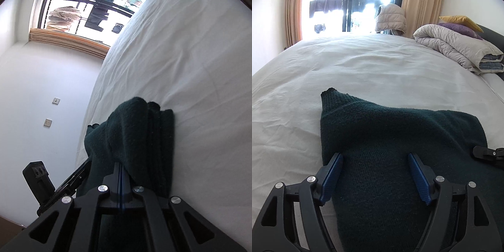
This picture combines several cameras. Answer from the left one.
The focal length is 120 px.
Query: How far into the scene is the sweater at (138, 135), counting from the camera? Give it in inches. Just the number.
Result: 3.8
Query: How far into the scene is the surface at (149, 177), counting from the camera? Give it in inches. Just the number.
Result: 3.5
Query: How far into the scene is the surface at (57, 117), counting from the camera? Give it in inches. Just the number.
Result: 49.9
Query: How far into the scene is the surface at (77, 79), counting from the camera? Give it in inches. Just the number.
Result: 64.9
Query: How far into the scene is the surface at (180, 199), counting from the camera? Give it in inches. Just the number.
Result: 2.4
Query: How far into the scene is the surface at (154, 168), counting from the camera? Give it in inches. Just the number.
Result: 3.6
